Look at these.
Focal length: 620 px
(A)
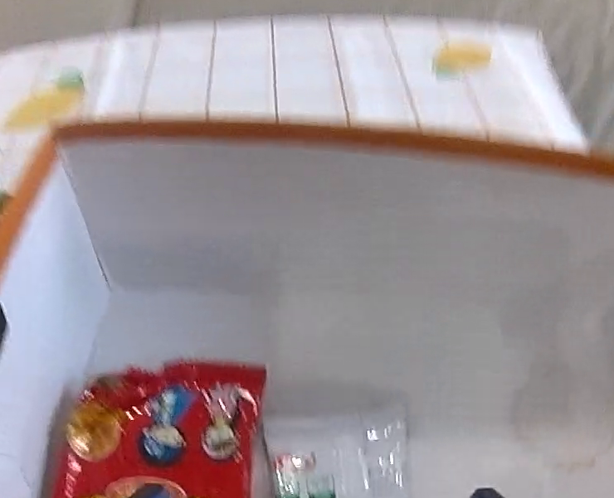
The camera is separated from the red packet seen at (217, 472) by 23.6 centimeters.
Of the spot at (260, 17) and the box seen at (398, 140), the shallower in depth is the box seen at (398, 140).
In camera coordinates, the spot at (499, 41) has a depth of 52.8 centimeters.
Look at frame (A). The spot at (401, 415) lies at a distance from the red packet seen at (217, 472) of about 9.4 centimeters.
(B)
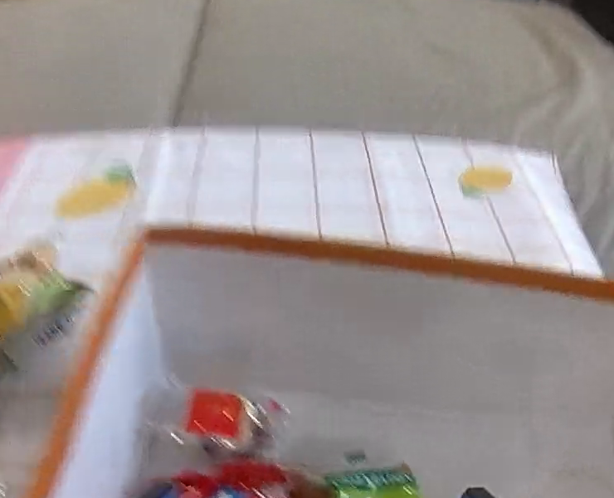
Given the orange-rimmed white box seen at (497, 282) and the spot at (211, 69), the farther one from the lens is the spot at (211, 69).
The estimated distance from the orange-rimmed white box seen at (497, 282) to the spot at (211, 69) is 51.5 centimeters.
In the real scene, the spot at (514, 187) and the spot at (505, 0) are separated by 57.0 centimeters, point to point.
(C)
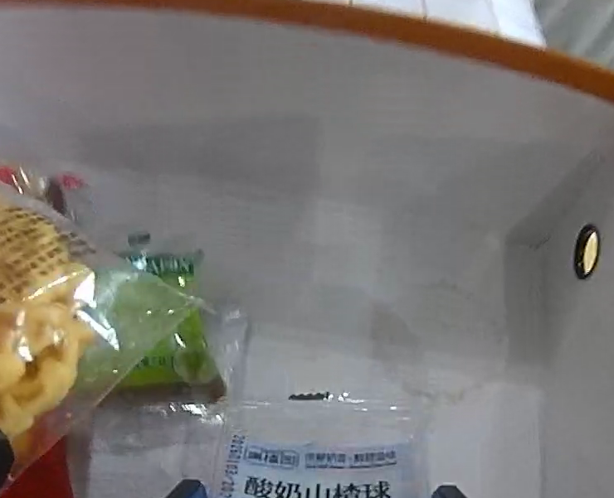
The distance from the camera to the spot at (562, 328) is 25.1 centimeters.
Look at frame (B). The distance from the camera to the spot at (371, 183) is 52.5 centimeters.
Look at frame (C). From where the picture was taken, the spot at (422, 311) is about 27.3 centimeters away.
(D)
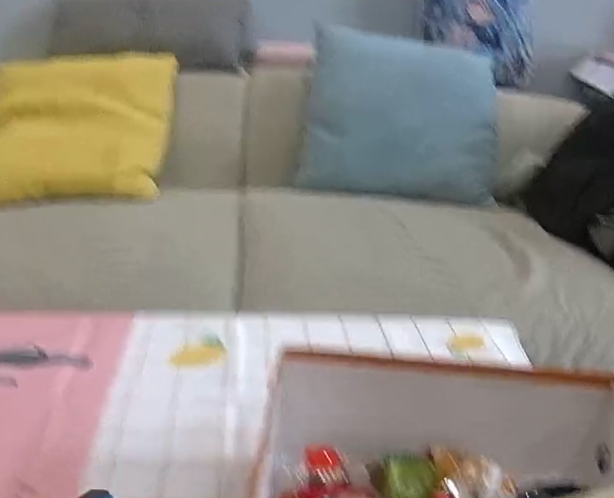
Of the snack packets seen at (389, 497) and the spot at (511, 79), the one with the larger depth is the spot at (511, 79).
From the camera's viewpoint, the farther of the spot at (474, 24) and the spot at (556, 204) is the spot at (474, 24).
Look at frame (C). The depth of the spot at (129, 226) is 28.5 centimeters.
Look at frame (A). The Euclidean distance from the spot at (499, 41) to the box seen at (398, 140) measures 35.2 centimeters.
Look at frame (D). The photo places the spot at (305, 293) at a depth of 89.6 centimeters.
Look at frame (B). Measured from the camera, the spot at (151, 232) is 27.6 centimeters away.
